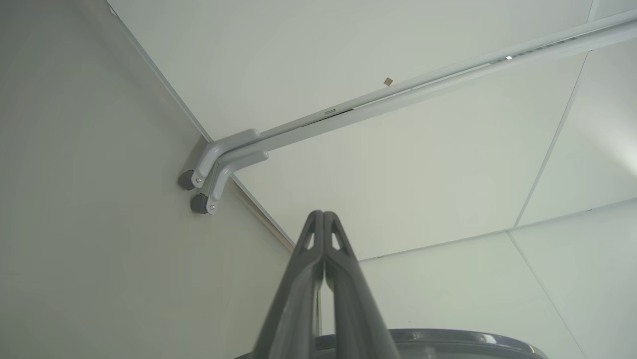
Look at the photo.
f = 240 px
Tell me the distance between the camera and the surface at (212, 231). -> 0.76 m
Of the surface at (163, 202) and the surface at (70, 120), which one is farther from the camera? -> the surface at (163, 202)
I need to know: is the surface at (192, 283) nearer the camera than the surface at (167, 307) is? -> no
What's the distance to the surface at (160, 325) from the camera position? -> 0.51 m
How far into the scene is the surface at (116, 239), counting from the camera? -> 0.48 m
